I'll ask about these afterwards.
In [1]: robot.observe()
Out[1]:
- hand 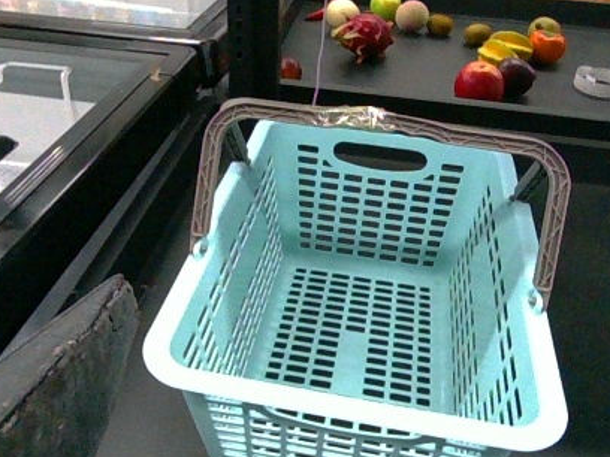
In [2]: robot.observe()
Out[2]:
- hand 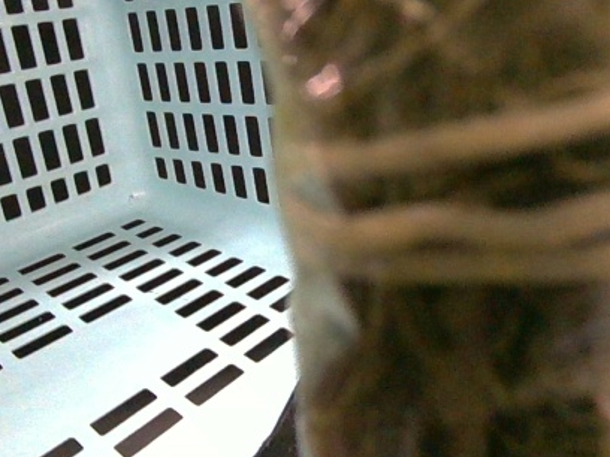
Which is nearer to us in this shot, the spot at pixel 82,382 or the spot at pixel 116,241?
the spot at pixel 82,382

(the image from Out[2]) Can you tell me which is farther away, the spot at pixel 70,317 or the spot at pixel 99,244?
the spot at pixel 99,244

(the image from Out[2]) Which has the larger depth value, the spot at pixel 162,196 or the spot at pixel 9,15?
the spot at pixel 162,196

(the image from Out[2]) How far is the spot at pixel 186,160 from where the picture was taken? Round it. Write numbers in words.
thirty-five centimetres

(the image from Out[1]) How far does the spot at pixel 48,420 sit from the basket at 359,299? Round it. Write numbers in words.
sixty-eight centimetres

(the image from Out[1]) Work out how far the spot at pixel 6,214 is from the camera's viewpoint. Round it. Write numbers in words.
fifty-nine centimetres

